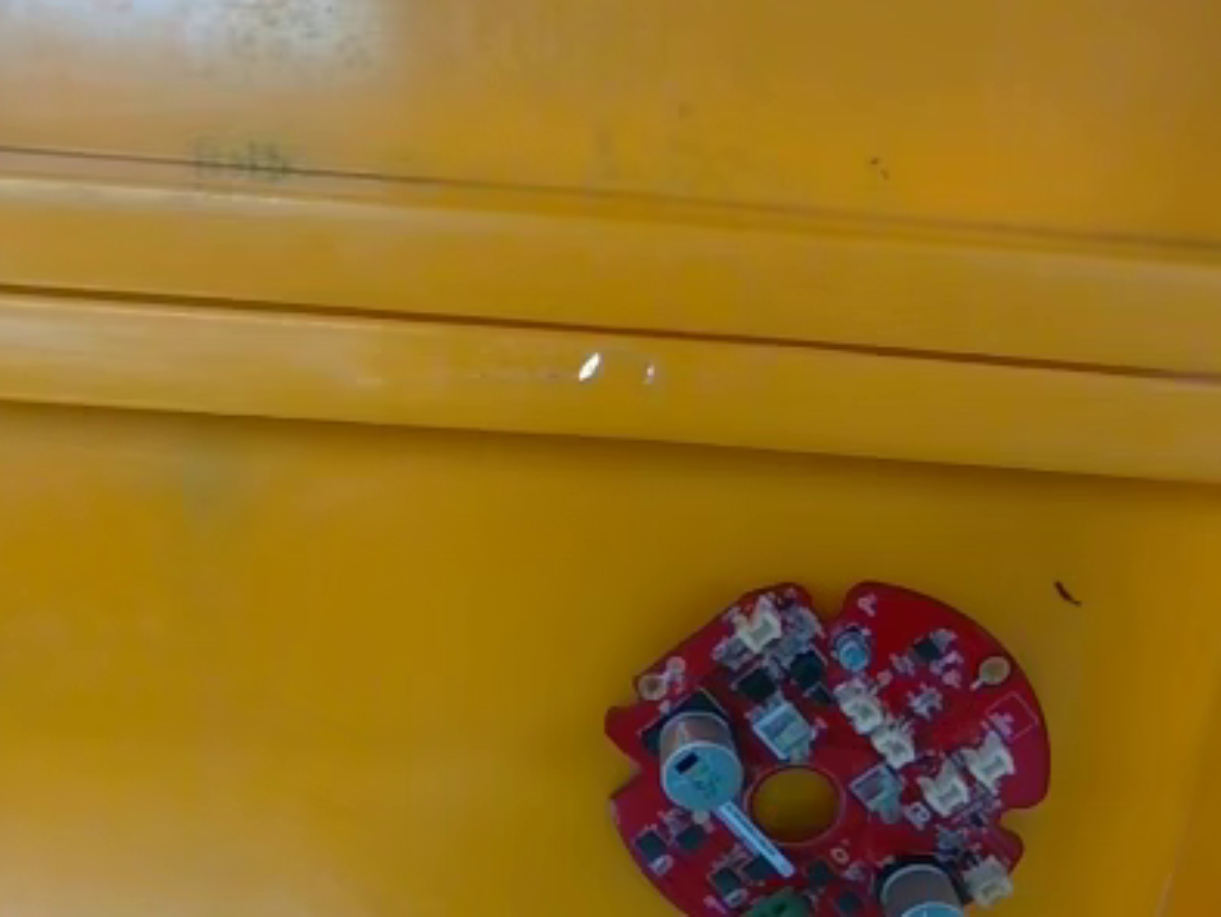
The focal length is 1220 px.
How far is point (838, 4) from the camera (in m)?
0.22
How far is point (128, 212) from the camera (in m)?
0.17
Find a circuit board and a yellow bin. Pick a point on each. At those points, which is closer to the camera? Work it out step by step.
Circuit board: at (915, 726), depth ~ 25.2 cm
Yellow bin: at (258, 314), depth ~ 17.2 cm
Depths: 17.2 < 25.2
Answer: yellow bin
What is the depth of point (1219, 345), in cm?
17.7
